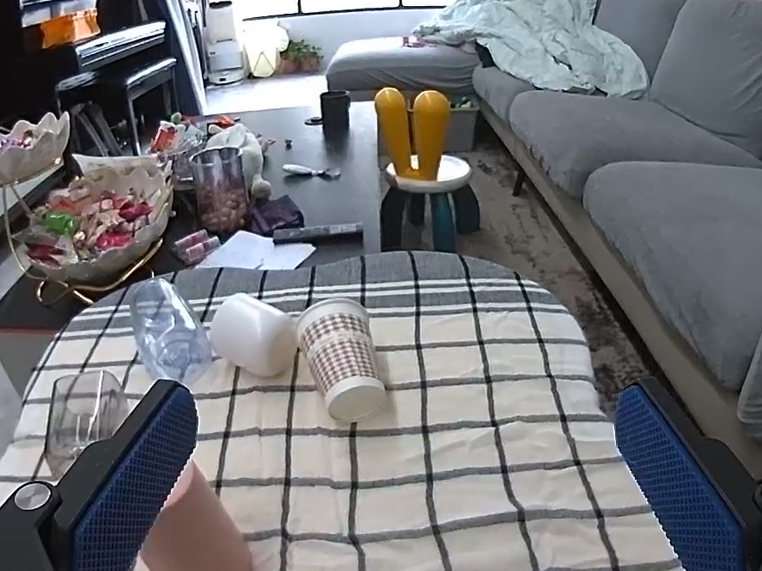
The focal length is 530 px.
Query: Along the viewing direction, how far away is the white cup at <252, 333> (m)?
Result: roughly 0.443 metres
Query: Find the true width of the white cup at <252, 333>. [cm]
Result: roughly 8.0 centimetres
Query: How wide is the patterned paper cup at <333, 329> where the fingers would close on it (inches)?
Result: roughly 2.1 inches
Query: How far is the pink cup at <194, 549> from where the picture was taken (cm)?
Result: roughly 24.8 centimetres
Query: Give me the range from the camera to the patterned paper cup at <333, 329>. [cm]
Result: roughly 43.3 centimetres
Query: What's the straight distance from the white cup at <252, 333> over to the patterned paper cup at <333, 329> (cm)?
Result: roughly 7.5 centimetres
